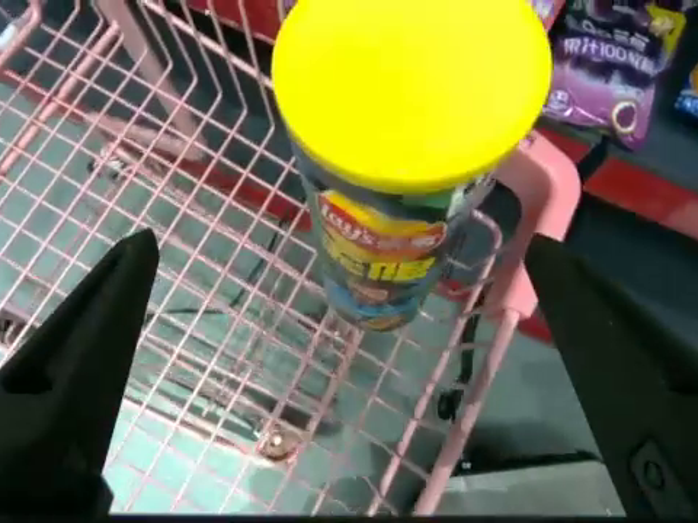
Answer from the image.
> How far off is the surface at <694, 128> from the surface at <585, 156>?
10.5 cm.
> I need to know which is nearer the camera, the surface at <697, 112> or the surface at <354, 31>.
The surface at <354, 31>.
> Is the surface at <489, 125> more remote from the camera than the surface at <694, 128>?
No.
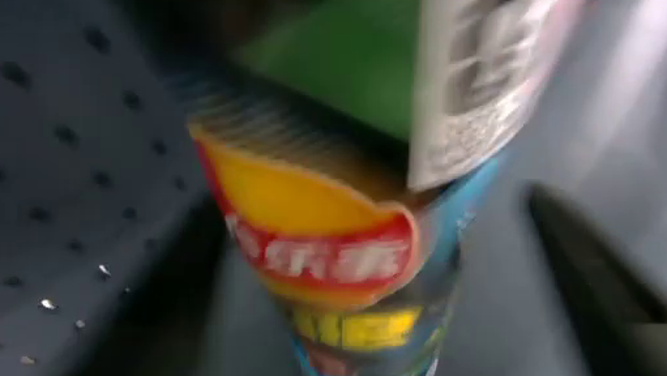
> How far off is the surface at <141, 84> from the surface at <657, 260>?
27.1 cm.
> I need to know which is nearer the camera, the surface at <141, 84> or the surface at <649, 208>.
The surface at <141, 84>.
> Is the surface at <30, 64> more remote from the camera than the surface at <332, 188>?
Yes.
